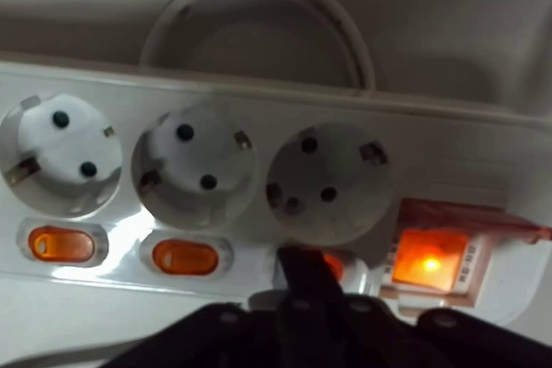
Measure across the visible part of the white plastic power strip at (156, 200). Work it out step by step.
Real size ≈ 7.1 cm
Edge pixels: (148, 289), (168, 78)
Apparent size = sqrt((168 - 148)^2 + (289 - 78)^2) = 212 px
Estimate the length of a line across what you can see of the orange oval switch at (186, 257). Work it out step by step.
Real size ≈ 2.2 cm
Edge pixels: (152, 256), (218, 258)
Apparent size = sqrt((218 - 152)^2 + (258 - 256)^2) = 66 px
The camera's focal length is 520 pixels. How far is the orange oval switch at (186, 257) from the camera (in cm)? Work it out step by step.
Distance = focal length * real size / apparent size = 520 * 2.2 / 66 = 17.3 cm
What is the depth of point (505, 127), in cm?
15.4
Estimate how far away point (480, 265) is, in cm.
17.2
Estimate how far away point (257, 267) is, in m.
0.177
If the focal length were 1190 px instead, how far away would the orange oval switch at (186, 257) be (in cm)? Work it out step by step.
Distance = focal length * real size / apparent size = 1190 * 2.2 / 66 = 39.7 cm
